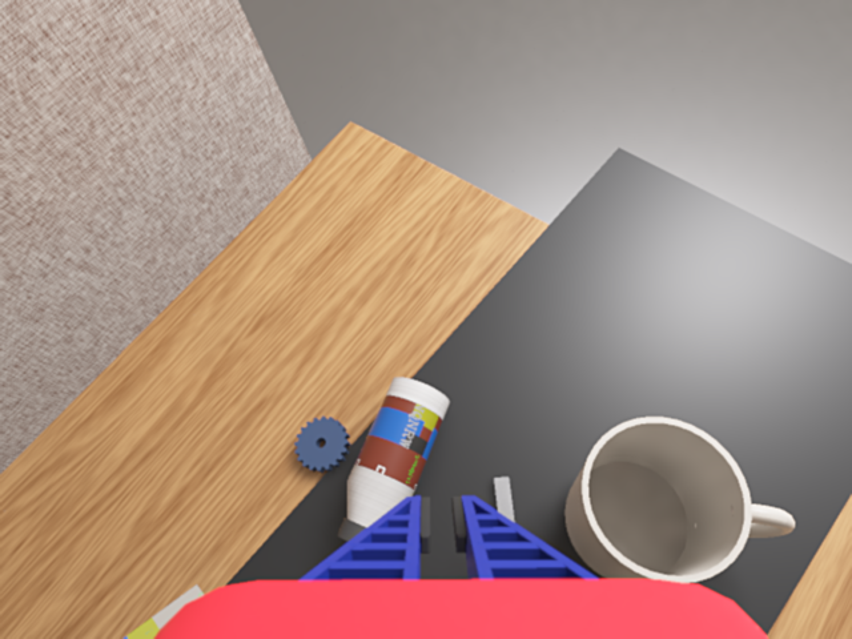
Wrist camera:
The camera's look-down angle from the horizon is 63 deg.
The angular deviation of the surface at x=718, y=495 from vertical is 0 deg.
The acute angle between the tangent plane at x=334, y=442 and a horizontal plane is 0 deg.
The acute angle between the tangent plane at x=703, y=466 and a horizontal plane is 90 deg.
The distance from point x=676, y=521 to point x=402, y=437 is 20 centimetres.
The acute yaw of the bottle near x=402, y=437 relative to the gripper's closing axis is 67 deg.
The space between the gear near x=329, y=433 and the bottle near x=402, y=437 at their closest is 2 centimetres.
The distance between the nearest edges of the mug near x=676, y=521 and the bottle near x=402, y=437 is 10 centimetres.
